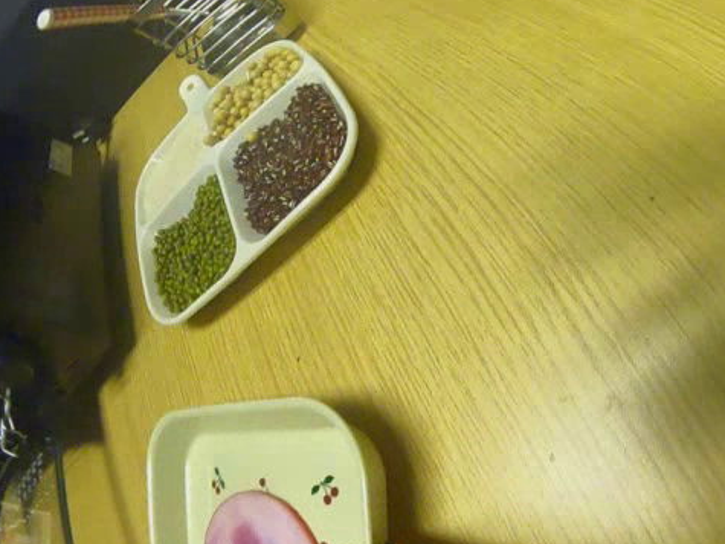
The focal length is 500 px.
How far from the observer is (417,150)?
0.199 meters

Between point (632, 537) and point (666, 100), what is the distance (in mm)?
163

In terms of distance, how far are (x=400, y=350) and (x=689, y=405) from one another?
0.100 m

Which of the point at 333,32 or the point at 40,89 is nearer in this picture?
the point at 333,32

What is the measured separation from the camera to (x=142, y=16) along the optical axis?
241 millimetres

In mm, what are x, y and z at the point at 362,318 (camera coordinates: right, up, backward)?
(0, -20, -186)

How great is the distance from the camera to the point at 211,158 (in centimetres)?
26.1

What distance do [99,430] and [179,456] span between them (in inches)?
5.16

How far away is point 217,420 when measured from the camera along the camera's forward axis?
0.630 ft

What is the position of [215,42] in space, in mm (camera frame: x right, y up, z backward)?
(-95, 179, -283)

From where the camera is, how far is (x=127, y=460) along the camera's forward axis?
0.855ft

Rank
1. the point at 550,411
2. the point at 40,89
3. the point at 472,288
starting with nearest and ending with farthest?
1. the point at 550,411
2. the point at 472,288
3. the point at 40,89

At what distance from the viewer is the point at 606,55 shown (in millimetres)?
159

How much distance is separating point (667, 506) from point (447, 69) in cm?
21.1

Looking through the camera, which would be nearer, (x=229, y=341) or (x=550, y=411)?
(x=550, y=411)

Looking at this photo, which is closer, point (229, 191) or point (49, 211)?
point (229, 191)

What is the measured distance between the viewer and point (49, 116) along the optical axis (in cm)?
41.6

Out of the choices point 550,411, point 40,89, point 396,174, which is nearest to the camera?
point 550,411

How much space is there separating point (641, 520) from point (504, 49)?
0.687 feet

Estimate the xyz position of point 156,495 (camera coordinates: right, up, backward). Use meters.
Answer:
(-0.101, -0.118, -0.197)

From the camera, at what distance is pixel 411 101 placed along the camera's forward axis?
211mm

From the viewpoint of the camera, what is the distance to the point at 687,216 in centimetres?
12.6

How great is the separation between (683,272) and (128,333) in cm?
31.0
